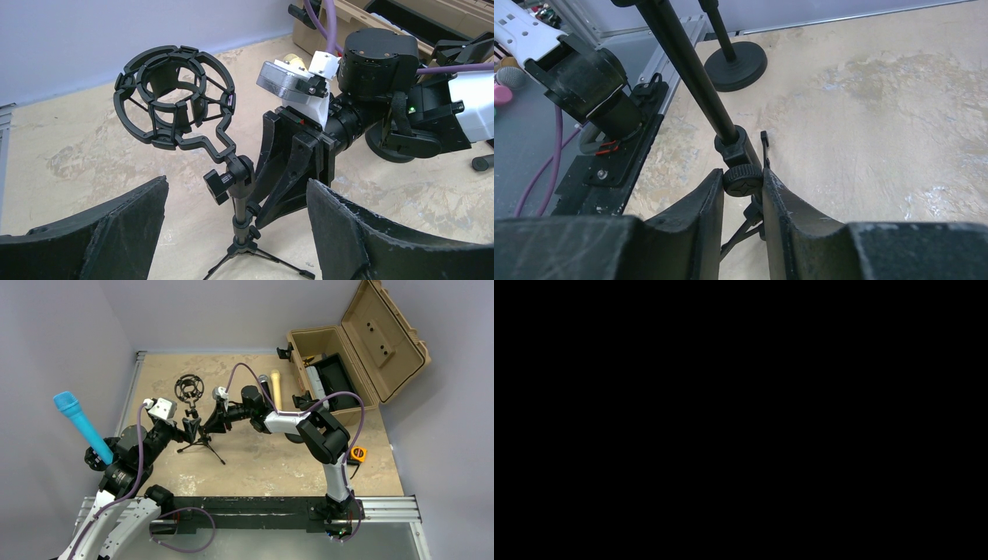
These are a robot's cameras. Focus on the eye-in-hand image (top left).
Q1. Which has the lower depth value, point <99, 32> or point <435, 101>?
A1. The nearer one is point <435, 101>.

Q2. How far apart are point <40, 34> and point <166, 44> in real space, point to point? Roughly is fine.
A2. The distance is about 25 centimeters.

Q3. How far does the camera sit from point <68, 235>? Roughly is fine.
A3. Around 7 centimeters.

